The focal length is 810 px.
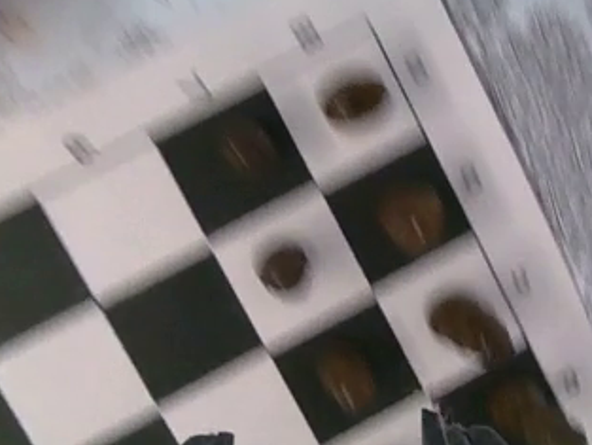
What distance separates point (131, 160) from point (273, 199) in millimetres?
43

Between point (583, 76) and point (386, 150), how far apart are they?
0.223 feet

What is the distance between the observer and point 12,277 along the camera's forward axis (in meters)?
0.24

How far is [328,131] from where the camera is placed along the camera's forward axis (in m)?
0.24

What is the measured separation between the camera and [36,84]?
9.31 inches

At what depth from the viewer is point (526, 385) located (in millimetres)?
255

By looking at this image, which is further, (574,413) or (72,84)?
(574,413)

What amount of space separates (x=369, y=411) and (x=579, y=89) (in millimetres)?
121

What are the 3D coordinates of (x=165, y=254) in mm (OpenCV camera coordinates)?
(-39, 9, 244)

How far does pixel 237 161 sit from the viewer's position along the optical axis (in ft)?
0.80

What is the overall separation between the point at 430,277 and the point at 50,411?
0.12 m

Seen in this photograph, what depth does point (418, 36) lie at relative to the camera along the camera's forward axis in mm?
244

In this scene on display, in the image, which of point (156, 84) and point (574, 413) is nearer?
point (156, 84)

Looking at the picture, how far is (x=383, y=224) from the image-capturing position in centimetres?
24.9

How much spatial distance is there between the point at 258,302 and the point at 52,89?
0.09 meters

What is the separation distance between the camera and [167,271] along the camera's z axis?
9.65 inches

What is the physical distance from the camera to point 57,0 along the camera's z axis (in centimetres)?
23.5

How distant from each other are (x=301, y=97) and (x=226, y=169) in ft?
0.10

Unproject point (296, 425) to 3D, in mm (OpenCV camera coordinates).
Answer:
(0, 62, 254)

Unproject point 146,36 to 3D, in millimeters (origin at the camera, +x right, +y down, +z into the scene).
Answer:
(-44, -55, 238)

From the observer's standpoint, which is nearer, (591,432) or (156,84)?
(156,84)
